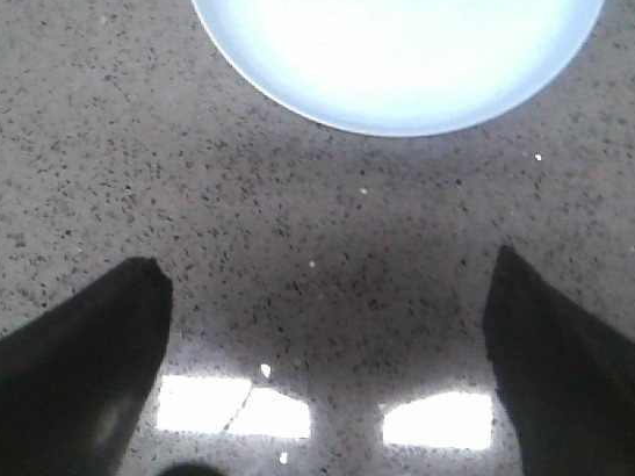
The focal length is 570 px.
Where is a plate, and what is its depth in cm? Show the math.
Pixel: (401, 28)
Edge pixels: (206, 27), (591, 27)
Apparent size = 591 - 206 = 385 px
Real size ~ 15.9 cm
Distance = focal length * real size / apparent size = 570 * 15.9 / 385 = 23.5 cm
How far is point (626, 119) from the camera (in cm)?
24.5
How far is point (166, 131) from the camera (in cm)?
25.2
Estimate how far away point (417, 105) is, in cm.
24.7
